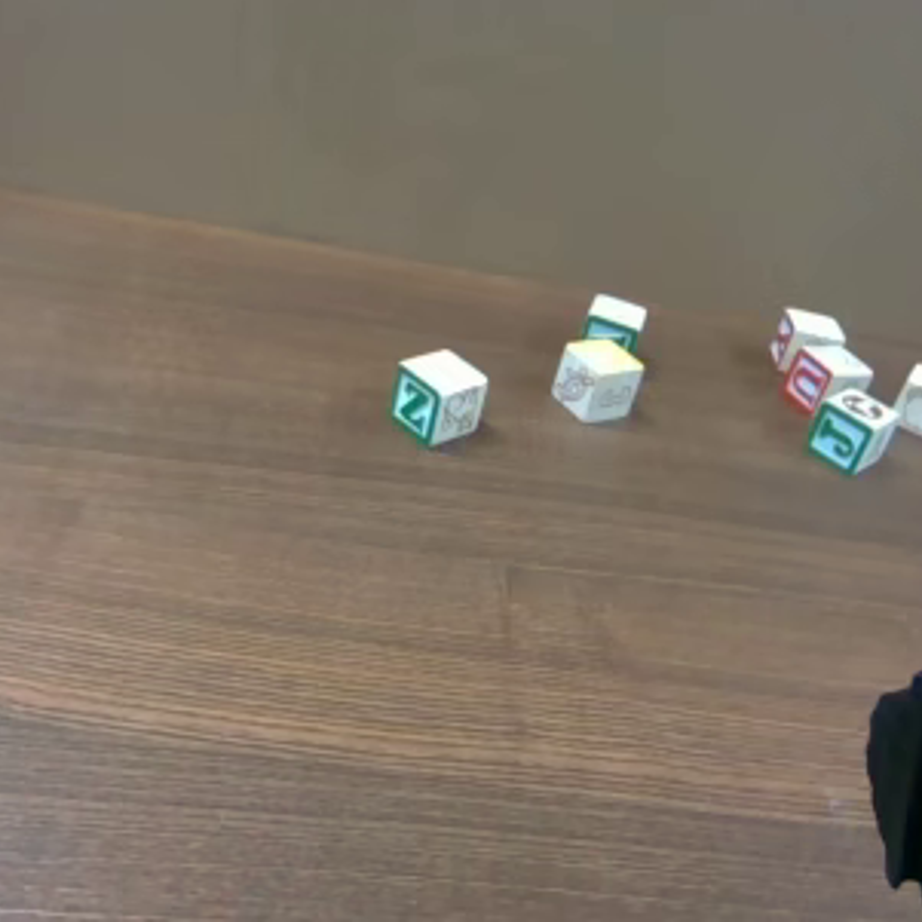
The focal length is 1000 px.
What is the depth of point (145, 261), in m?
0.56
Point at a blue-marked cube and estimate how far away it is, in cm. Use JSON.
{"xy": [439, 384], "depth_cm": 44.5}
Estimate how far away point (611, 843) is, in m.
0.29
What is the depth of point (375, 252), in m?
0.63
